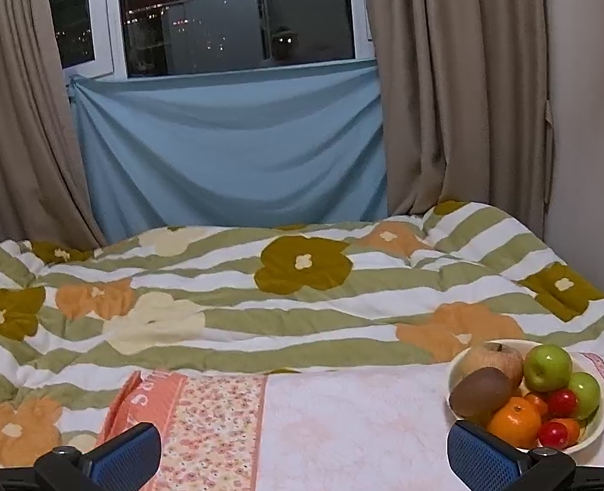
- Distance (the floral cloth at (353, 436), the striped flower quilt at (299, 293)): 643 millimetres
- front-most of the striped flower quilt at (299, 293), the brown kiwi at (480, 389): the brown kiwi
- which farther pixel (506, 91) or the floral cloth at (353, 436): pixel (506, 91)
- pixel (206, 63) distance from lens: 1534 millimetres
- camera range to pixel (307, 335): 926 millimetres
